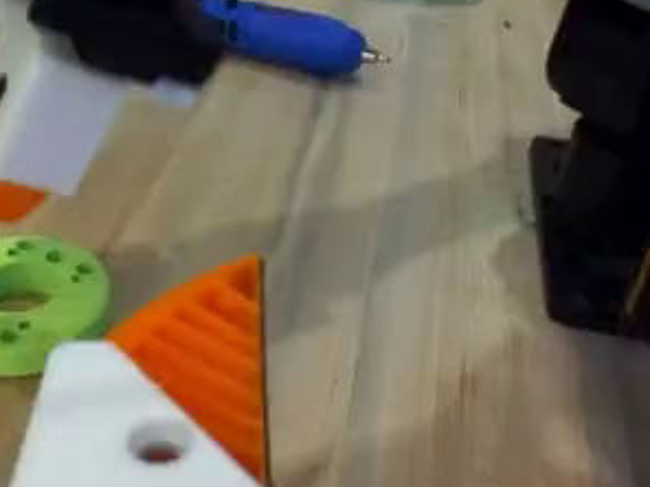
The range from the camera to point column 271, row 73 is 0.648m.
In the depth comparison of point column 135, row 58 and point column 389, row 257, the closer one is point column 135, row 58.
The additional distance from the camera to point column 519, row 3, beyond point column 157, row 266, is 0.415m.
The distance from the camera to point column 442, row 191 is 0.533m.
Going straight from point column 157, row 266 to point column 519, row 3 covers 0.572m.
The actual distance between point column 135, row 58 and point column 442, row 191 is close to 0.320m.
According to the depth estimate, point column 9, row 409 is 0.344m from the camera.
